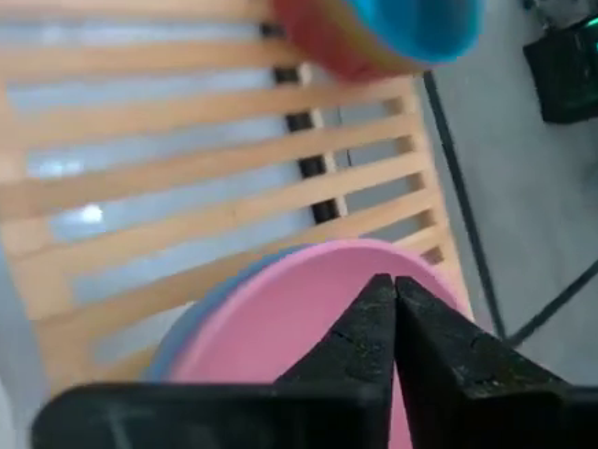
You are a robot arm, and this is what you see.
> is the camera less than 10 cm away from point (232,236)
nope
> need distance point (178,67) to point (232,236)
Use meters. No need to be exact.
The distance is about 0.09 m.
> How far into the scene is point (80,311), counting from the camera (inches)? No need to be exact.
Looks like 8 in.
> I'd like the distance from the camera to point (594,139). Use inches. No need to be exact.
I'd say 106 in.
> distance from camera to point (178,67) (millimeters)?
Depth: 228 mm.
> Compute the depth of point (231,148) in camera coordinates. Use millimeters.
It's roughly 236 mm from the lens.
